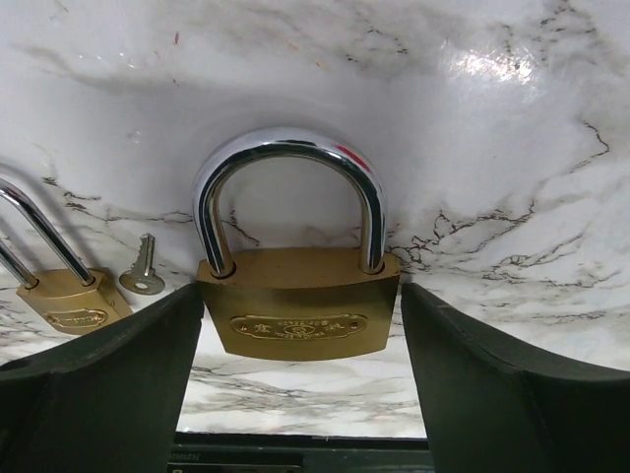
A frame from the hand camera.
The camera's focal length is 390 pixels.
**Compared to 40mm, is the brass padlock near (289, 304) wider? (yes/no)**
Yes

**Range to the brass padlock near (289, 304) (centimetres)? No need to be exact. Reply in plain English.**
The z-distance from the camera to the brass padlock near (289, 304) is 13cm.

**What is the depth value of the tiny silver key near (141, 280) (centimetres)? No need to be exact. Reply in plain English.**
The depth of the tiny silver key near (141, 280) is 14cm.

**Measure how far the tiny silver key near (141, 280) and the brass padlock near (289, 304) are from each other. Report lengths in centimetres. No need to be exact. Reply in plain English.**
Straight-line distance, the tiny silver key near (141, 280) to the brass padlock near (289, 304): 6cm.

